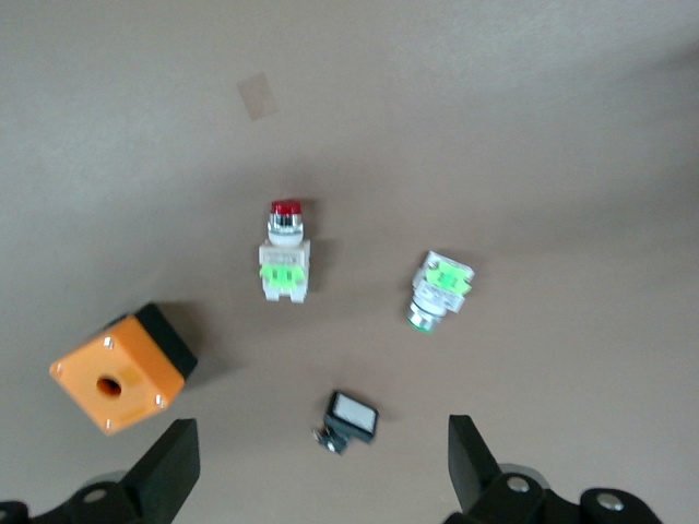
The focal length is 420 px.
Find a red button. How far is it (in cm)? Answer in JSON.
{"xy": [283, 255], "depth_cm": 33.6}
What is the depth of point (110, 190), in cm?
35.4
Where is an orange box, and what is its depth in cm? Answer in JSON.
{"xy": [120, 371], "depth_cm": 34.3}
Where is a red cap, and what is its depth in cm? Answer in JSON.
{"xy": [286, 207], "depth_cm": 32.8}
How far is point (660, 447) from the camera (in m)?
0.409
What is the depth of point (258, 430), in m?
0.435
